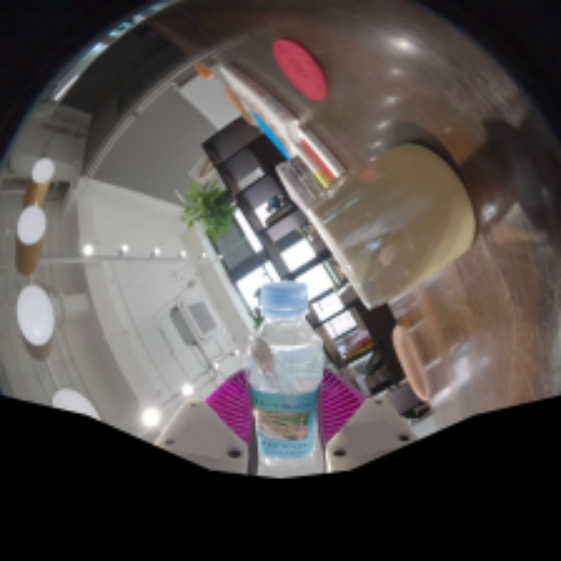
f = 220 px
the spot at pixel (189, 344) z distance from camera: 3.30 meters
camera range to the spot at pixel (106, 184): 2.93 meters
the spot at pixel (291, 93) distance from viewpoint: 0.33 meters
the spot at pixel (136, 251) vs the spot at pixel (389, 331) nearer camera: the spot at pixel (389, 331)
the spot at pixel (304, 121) z-depth: 0.40 meters
the spot at pixel (329, 156) to the spot at pixel (304, 121) dist: 0.12 meters
depth to the spot at pixel (329, 156): 0.39 meters
